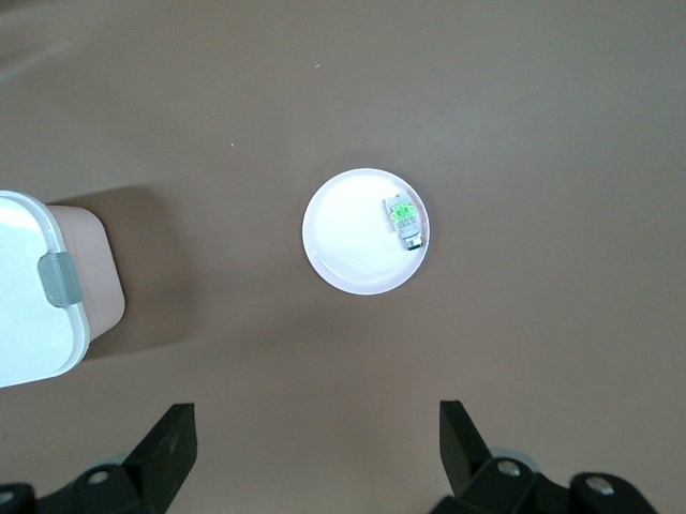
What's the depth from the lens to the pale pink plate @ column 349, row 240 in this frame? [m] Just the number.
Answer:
0.622
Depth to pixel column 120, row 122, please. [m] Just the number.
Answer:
0.617
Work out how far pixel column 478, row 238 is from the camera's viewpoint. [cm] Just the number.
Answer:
61.3
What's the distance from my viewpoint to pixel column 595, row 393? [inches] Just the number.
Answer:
25.2
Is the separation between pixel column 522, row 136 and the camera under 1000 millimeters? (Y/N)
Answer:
Y
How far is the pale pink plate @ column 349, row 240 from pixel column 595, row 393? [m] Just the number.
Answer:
0.450
